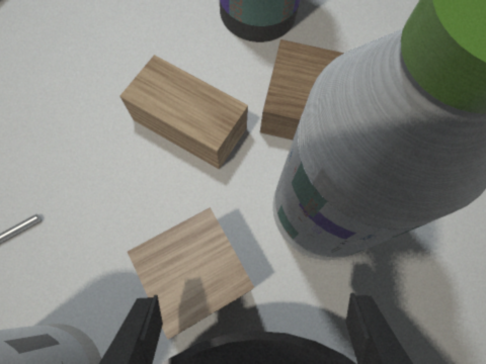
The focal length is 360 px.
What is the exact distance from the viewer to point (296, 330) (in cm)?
18.2

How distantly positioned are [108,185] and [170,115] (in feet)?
0.182

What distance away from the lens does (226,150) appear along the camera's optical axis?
20.0 cm

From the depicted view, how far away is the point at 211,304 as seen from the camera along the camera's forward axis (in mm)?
147

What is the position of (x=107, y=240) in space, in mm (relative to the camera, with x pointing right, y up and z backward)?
(-74, -32, -195)

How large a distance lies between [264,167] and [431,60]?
0.146m

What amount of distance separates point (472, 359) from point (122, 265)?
18.7 centimetres

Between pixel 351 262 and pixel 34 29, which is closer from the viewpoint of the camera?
pixel 351 262

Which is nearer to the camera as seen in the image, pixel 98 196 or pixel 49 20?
pixel 98 196

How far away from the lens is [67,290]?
186 millimetres

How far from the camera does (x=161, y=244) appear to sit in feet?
0.508

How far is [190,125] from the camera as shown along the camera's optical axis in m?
0.188

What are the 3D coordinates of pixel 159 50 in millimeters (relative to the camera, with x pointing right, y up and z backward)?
(-55, 87, -235)

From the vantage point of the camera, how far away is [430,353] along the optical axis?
0.588ft

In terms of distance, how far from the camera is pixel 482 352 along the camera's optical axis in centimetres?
18.0

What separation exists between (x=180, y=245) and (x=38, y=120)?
0.132 metres
